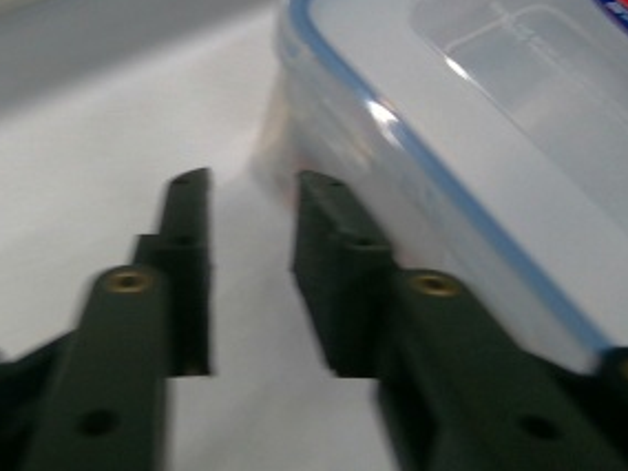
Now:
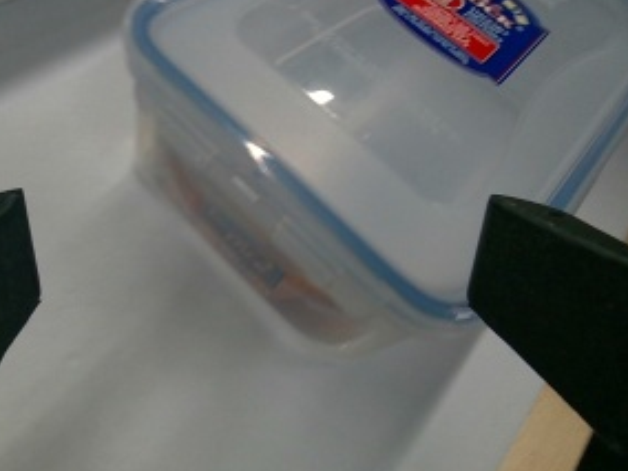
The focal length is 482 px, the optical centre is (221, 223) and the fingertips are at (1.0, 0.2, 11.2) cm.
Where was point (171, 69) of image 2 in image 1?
[330, 55]
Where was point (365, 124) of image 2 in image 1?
[552, 131]
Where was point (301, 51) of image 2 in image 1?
[484, 45]
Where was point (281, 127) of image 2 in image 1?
[448, 126]
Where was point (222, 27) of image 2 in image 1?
[391, 11]
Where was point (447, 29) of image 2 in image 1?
out of view
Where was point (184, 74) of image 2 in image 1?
[345, 63]
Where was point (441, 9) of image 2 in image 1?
out of view
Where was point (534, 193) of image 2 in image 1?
out of view
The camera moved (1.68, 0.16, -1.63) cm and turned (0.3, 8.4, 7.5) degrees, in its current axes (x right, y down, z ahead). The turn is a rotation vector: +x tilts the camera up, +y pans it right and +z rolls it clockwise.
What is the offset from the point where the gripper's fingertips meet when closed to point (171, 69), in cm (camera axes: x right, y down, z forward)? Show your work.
In image 1: (330, 55)
Lens distortion: small
Corrected for the turn = (330, 55) rotated by (-0.3, -8.4, -7.5) degrees = (236, 53)
Shift in x = 236 - 171 = 65 px
Pixels from centre = 236 - 221 = 15 px
Depth = (focal length * move right - pixels from centre * move ahead) / shift = (482 * 1.68 - 15 * (-1.63)) / 65 = (809.76 - (-24.45)) / 65 = 834.21 / 65 = 12.8 cm
Right of the camera = (x - centre x) * depth / focal length = (171 - 221) * 12.8 / 482 = -1.3 cm
Down from the camera = (y - centre y) * depth / focal length = (69 - 223) * 12.8 / 482 = -4.1 cm
Offset = (right, down, depth) - fingertips = (-1.3, -4.1, 12.8) - (1.0, 0.2, 11.2) = (-2.3, -4.3, 1.6) cm
Between the fingers? no
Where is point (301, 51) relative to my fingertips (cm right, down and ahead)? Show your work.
In image 1: (484, 45)
Lens distortion: small
Corrected for the turn = (484, 45) rotated by (-0.3, -8.4, -7.5) degrees = (375, 32)
Shift in x = 375 - 301 = 74 px
Pixels from centre = 375 - 221 = 154 px
Depth = (focal length * move right - pixels from centre * move ahead) / shift = (482 * 1.68 - 154 * (-1.63)) / 74 = (809.76 - (-251.02)) / 74 = 1060.78 / 74 = 14.3 cm
Right of the camera = (x - centre x) * depth / focal length = (301 - 221) * 14.3 / 482 = 2.4 cm
Down from the camera = (y - centre y) * depth / focal length = (51 - 223) * 14.3 / 482 = -5.1 cm
Offset = (right, down, depth) - fingertips = (2.4, -5.1, 14.3) - (1.0, 0.2, 11.2) = (1.4, -5.3, 3.1) cm
Between the fingers? no
